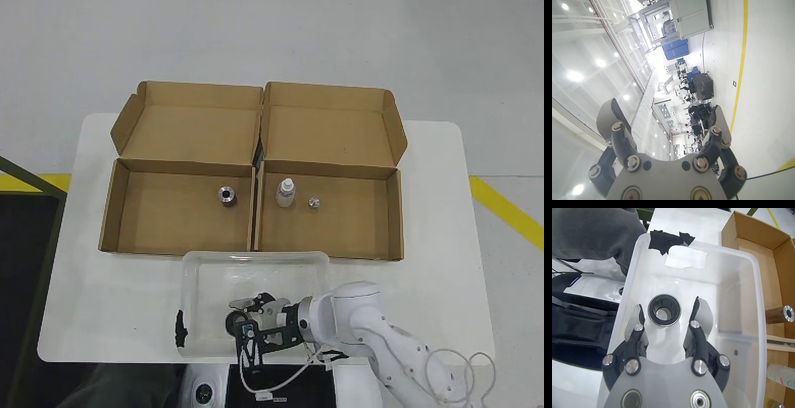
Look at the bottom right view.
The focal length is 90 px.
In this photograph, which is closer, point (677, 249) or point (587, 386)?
point (677, 249)

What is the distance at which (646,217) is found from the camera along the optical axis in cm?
47.7

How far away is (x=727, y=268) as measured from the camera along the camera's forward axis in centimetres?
17.5

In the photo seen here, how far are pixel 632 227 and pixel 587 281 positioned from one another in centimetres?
37.2

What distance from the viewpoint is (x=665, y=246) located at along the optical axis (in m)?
0.15

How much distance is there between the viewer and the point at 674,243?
0.14 meters

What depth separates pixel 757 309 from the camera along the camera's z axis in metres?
0.12

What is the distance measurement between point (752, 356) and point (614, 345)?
0.18m

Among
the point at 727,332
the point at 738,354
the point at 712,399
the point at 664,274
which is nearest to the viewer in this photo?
the point at 712,399

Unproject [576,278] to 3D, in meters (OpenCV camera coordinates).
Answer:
(-0.477, -0.133, 0.438)

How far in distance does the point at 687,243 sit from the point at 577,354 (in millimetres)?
654

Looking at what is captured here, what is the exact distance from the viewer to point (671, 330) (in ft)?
0.66

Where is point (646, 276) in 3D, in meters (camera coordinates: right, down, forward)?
(-0.059, -0.071, 0.222)

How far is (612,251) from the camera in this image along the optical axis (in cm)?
29.0

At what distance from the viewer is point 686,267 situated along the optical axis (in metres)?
0.19

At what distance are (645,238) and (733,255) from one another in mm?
144

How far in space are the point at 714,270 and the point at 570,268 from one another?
81.3cm

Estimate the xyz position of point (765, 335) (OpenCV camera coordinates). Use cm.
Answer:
(12.9, 4.1, 11.1)

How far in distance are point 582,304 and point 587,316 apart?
9.7 centimetres

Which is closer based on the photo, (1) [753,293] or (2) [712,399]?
(2) [712,399]

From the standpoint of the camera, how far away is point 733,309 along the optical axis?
0.560ft

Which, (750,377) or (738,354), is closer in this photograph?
(750,377)

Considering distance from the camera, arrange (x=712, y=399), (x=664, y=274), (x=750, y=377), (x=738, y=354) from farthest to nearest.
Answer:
(x=664, y=274)
(x=738, y=354)
(x=750, y=377)
(x=712, y=399)
